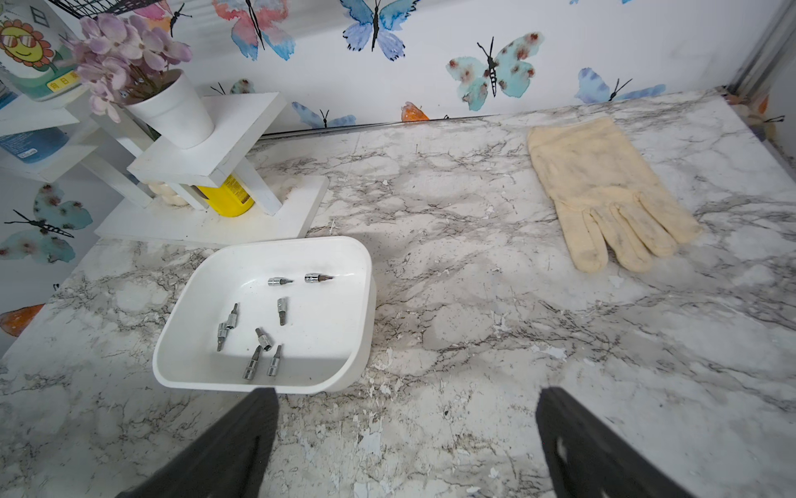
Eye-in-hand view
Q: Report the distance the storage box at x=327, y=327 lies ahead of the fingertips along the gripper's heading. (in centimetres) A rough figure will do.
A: 21cm.
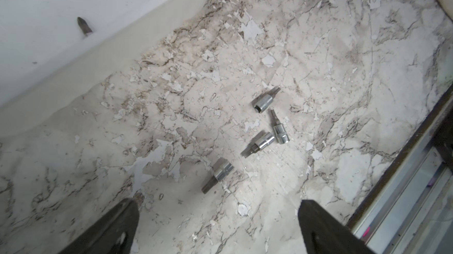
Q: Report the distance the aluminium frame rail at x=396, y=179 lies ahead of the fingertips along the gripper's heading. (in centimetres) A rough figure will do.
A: 8cm.
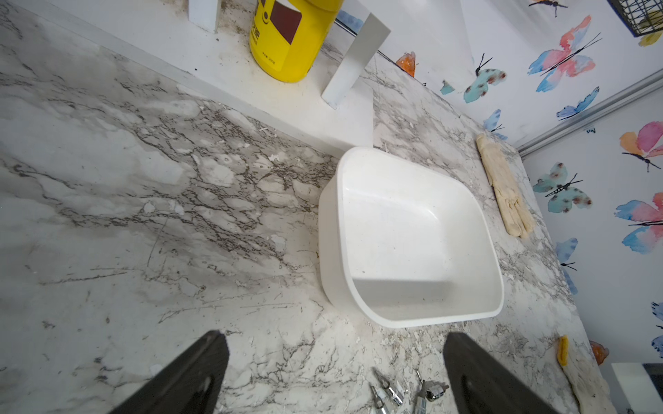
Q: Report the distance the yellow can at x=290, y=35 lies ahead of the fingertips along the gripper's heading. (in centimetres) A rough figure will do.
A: 21cm.
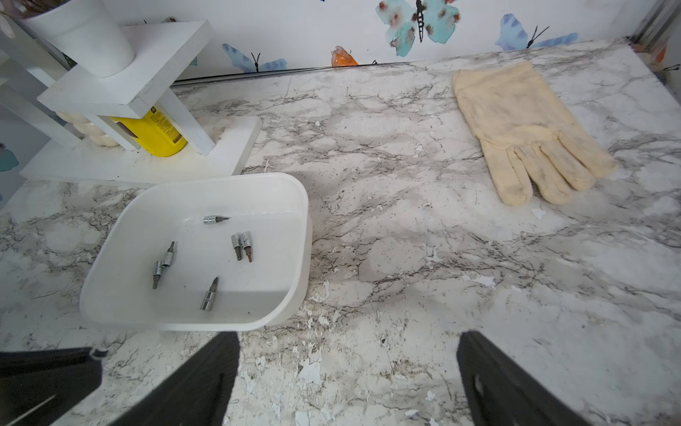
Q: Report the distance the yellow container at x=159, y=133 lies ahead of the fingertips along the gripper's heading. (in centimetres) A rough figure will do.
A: 31cm.
